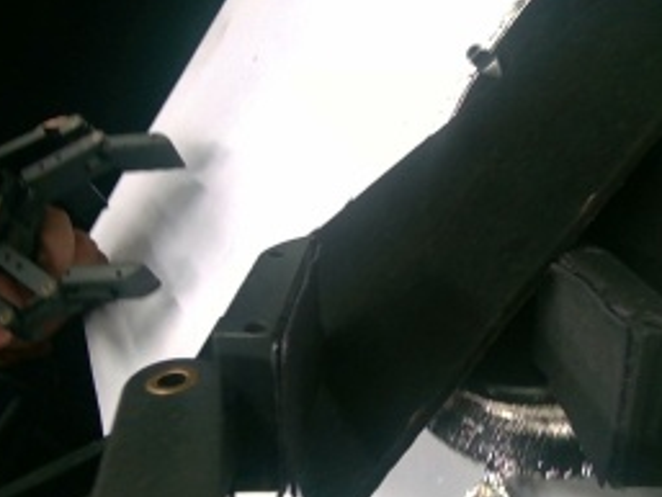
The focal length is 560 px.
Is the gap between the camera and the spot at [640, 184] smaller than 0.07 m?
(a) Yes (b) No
b
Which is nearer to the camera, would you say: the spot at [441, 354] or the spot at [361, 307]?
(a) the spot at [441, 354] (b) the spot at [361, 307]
a
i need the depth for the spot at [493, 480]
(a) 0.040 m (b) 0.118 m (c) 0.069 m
b
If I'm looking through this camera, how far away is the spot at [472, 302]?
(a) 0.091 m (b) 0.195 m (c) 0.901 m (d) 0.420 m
a
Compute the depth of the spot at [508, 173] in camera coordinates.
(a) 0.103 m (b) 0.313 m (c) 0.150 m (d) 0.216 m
a
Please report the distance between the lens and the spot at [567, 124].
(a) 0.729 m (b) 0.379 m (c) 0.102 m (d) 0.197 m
c
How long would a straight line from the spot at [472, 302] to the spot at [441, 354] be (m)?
0.010 m
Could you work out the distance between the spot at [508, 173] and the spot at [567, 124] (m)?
0.015 m
